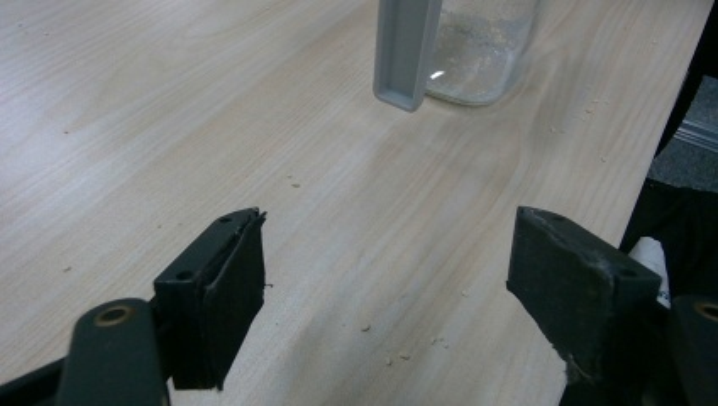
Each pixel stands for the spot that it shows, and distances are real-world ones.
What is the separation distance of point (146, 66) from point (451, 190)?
18.9cm

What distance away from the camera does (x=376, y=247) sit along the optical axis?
0.148m

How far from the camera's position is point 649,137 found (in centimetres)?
17.9

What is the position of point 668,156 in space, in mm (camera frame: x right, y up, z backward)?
(872, 133, -1029)

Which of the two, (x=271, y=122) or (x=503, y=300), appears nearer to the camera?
(x=503, y=300)

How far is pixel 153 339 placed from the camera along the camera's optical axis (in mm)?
58

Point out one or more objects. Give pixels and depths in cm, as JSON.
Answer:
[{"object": "jar", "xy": [473, 51], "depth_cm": 21.8}]

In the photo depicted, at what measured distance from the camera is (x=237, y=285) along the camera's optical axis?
7.9 cm

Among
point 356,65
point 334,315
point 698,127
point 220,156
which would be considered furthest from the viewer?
point 698,127

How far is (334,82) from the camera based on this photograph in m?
0.205

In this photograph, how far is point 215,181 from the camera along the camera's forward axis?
0.167 metres

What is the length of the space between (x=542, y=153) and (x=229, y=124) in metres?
0.155

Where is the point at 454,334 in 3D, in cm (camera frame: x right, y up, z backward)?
(3.4, -4.6, -12.9)

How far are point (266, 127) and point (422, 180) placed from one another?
8.2cm

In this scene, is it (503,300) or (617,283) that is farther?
(503,300)

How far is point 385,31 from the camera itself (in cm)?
13.9

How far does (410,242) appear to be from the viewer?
0.488 ft

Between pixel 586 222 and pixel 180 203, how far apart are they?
0.571 feet
